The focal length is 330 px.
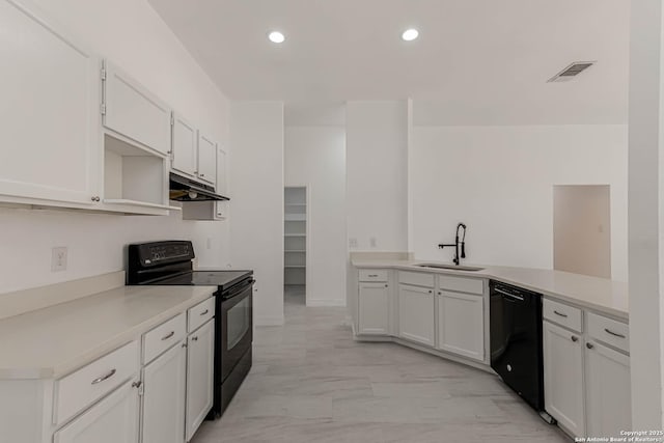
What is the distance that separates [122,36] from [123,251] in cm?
145

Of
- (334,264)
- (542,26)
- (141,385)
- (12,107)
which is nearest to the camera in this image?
(12,107)

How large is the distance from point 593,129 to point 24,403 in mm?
7133

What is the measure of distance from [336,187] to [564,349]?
13.6 feet

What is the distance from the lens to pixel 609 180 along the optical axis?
549 cm

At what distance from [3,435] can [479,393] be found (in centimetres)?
277

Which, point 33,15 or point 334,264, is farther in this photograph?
point 334,264

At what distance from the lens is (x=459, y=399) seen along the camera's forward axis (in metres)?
2.52

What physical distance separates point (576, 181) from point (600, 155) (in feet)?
1.86

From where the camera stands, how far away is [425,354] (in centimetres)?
344

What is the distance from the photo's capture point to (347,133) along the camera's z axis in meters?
4.50

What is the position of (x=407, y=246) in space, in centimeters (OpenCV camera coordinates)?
(99, 33, 439)

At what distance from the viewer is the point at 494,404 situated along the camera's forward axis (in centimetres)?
245

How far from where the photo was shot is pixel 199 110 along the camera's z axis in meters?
3.56

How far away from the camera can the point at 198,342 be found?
199cm

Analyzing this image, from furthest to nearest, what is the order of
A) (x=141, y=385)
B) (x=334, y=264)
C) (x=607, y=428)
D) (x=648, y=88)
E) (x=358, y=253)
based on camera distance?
1. (x=334, y=264)
2. (x=358, y=253)
3. (x=607, y=428)
4. (x=141, y=385)
5. (x=648, y=88)

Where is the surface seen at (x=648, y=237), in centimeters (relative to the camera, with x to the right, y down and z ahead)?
(86, 4, 90)

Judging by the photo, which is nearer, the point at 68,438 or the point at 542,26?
the point at 68,438

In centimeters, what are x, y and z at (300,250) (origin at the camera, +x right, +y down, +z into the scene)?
(-66, 60, 695)

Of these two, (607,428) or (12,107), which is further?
(607,428)

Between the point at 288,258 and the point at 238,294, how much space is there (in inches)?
184

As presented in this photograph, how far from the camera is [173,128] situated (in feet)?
7.65

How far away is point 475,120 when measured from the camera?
529cm
